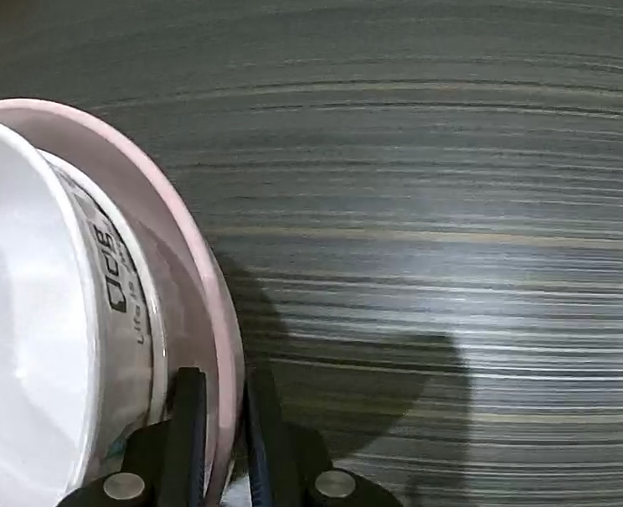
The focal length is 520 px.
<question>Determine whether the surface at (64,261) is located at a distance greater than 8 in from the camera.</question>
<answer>No.</answer>
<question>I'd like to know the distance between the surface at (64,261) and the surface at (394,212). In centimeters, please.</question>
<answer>14 cm.</answer>
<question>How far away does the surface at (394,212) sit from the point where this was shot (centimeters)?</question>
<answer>23 cm.</answer>
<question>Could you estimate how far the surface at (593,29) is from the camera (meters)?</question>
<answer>0.22 m.</answer>
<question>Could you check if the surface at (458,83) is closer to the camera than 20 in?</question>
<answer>Yes.</answer>
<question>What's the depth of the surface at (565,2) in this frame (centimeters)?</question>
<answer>23 cm.</answer>
